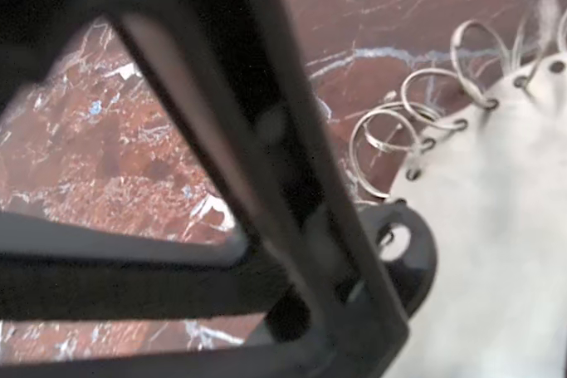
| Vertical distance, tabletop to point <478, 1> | 0.0 cm |
